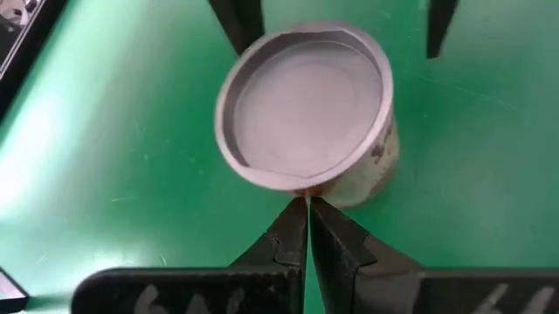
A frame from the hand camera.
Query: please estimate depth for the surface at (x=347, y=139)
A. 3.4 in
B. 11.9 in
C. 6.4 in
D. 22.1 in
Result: A. 3.4 in
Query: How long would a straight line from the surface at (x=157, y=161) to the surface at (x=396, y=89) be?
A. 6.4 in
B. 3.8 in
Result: A. 6.4 in
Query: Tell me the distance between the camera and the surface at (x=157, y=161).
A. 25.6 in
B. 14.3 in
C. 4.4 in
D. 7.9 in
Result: D. 7.9 in
